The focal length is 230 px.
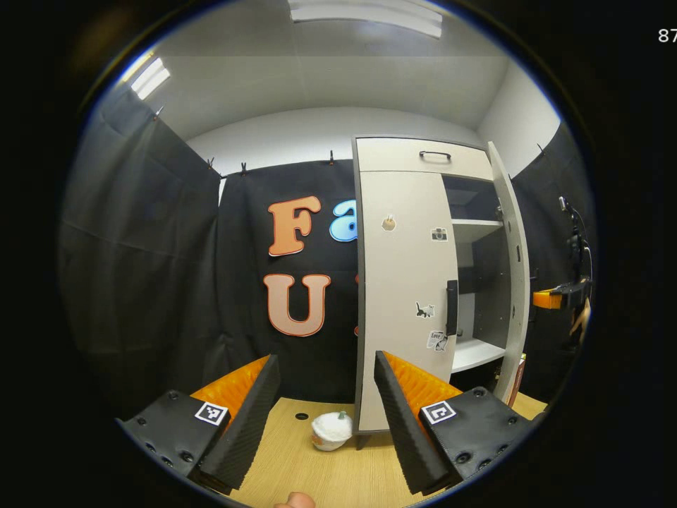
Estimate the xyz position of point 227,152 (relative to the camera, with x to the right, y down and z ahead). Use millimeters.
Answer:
(-1186, -1266, 2005)

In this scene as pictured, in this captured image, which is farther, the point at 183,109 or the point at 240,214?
the point at 183,109

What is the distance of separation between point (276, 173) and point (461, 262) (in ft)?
3.706

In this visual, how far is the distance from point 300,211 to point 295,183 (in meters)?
0.214

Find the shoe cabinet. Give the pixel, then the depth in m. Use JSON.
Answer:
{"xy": [430, 282], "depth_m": 0.509}

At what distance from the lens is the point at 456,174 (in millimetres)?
578

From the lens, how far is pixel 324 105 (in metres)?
2.127

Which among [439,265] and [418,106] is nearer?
[439,265]

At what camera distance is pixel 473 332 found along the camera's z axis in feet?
2.486

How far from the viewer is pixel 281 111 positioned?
7.100ft

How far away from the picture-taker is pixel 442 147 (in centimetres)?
60.8

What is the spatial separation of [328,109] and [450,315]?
8.703 feet

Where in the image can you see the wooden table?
[296, 465]

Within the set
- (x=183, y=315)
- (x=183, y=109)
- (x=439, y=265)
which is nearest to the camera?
(x=439, y=265)

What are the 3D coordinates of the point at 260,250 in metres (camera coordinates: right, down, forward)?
(-0.394, -0.023, 1.093)

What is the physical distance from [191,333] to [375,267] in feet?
2.997

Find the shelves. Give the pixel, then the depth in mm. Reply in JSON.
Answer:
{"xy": [477, 226], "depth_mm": 569}

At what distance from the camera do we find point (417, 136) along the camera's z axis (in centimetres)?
63.9

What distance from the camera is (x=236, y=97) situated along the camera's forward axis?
180.4 centimetres

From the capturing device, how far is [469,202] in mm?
756
